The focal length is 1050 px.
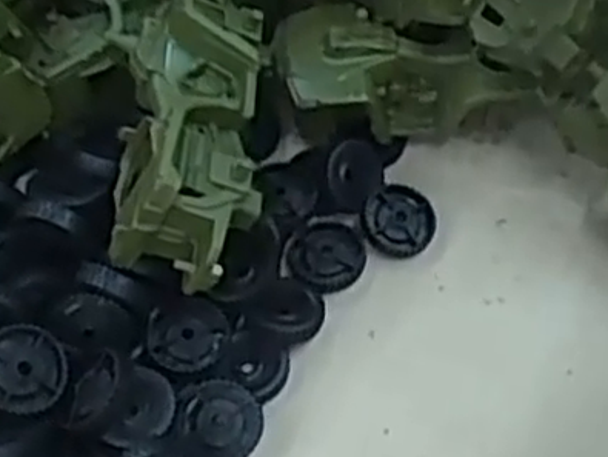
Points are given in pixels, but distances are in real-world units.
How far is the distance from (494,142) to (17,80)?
0.959 ft

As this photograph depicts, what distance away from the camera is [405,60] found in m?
0.63

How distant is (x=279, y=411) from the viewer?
1.844 ft

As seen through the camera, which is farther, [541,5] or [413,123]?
[413,123]

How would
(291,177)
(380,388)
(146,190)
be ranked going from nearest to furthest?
(146,190)
(380,388)
(291,177)

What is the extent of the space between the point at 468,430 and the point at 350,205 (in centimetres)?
15.3

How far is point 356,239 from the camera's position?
0.61 m

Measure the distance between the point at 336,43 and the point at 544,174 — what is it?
0.16m

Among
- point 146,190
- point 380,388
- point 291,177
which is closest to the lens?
point 146,190

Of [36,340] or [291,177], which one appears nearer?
[36,340]

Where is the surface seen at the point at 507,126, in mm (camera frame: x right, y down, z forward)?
(129, -65, 661)

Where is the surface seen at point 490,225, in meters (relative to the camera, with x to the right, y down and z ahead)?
(0.113, -0.002, 0.630)

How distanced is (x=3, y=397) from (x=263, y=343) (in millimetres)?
141

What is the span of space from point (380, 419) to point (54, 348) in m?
0.17

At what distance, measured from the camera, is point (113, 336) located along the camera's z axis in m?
0.57

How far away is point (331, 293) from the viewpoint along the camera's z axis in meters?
0.60

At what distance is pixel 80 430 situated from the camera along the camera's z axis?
1.723 feet

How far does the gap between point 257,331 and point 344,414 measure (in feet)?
0.22

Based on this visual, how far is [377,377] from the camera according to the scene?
1.893ft

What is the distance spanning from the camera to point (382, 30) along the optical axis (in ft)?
2.04

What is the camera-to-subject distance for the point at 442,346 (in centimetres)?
58.7

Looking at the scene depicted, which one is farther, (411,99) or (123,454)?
(411,99)

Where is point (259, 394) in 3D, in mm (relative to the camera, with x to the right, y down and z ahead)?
(-24, 90, 565)
